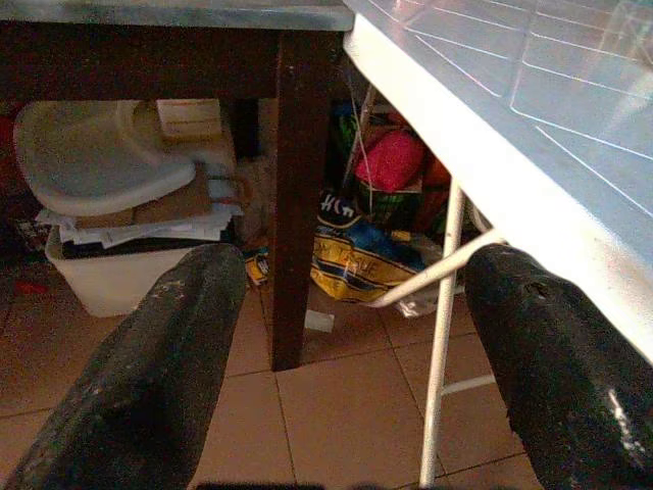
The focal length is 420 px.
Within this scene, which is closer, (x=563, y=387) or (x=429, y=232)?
(x=563, y=387)

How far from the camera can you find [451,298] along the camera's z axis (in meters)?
0.64

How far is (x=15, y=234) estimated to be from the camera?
3.016 ft

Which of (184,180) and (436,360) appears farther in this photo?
(184,180)

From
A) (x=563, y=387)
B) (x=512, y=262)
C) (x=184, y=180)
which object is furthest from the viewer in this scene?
(x=184, y=180)

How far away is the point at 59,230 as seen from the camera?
2.579 ft

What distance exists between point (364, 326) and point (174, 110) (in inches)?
25.08

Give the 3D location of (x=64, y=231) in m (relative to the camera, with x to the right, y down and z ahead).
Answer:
(-0.487, -0.033, 0.768)

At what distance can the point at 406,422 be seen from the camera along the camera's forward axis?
835 mm

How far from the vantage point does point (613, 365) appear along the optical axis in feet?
0.20

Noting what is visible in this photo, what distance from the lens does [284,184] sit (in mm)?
532

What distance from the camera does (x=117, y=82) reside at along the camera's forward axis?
0.39 metres

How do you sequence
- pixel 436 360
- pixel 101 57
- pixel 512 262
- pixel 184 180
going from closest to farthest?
pixel 512 262
pixel 101 57
pixel 436 360
pixel 184 180

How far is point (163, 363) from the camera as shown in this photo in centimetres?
6.2

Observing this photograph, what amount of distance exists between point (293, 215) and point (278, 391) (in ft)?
1.42

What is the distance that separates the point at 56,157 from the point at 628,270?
0.95 meters

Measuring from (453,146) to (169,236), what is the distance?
0.68m

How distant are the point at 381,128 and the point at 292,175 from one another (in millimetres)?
495

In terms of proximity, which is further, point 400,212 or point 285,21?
point 400,212

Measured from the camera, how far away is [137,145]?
878 millimetres

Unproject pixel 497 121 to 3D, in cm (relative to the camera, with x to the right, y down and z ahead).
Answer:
(9.6, -7.2, 23.6)

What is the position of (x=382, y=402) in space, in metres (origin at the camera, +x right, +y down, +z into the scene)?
(0.109, 0.315, 0.856)

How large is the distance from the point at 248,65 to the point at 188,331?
0.40 meters
